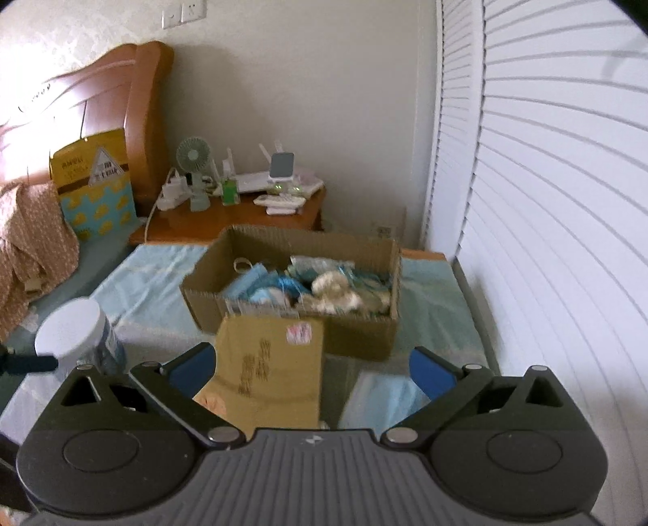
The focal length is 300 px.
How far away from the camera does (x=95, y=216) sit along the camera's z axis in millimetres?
724

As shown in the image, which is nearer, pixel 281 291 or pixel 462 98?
pixel 281 291

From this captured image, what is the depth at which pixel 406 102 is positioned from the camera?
2.501 feet

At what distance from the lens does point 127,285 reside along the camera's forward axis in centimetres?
42.2

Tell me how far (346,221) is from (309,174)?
21.9cm

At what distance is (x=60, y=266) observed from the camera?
0.613 metres

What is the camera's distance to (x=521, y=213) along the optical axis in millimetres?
257

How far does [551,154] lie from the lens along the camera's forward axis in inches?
7.41

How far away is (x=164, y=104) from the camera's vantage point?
849 mm

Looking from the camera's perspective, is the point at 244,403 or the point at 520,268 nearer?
the point at 244,403

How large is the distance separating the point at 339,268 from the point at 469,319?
0.172 meters

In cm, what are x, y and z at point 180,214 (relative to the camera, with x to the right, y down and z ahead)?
(-37.6, -18.4, 79.3)

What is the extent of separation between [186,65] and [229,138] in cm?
32.2

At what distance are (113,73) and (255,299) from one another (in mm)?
1060

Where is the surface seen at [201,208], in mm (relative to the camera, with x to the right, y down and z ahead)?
(-315, -201, 807)

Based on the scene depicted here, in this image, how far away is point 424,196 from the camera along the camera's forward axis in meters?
0.896

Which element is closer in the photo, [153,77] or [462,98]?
[462,98]

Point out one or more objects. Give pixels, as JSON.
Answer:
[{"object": "cardboard box", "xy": [292, 308]}]
